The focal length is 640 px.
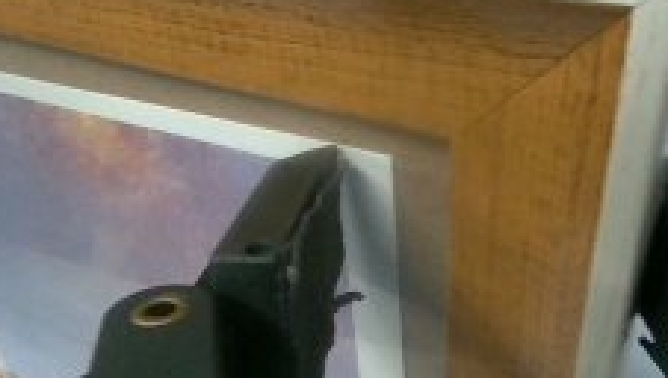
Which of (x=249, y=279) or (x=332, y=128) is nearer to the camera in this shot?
(x=249, y=279)

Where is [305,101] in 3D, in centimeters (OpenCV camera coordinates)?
(-0.4, -1.2, 9.1)

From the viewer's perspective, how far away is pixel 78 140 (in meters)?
0.154

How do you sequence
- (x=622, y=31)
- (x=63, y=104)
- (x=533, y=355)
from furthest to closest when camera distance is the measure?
(x=63, y=104) > (x=533, y=355) > (x=622, y=31)

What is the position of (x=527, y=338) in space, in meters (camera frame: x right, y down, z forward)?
(0.026, 0.020, 0.083)

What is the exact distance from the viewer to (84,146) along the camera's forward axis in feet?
0.508

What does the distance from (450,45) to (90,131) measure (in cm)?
10.1

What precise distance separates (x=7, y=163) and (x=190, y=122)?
90 mm

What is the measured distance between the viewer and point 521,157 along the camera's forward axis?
0.072 meters

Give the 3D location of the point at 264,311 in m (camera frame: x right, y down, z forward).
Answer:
(-0.007, 0.013, 0.072)

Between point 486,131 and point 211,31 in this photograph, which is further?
point 211,31

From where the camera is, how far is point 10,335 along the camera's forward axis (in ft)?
0.763

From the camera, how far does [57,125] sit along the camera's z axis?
0.515 feet

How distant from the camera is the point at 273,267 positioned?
0.070 m

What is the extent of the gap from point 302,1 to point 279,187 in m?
0.024

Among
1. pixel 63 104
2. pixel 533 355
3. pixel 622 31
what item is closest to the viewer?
pixel 622 31

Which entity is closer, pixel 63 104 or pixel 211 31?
pixel 211 31

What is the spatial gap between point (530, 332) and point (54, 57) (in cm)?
10.8

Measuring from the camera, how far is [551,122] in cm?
6.8

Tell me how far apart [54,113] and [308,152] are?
0.269ft

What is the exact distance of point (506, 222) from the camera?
0.078 metres

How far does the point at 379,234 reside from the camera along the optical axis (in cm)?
9.6
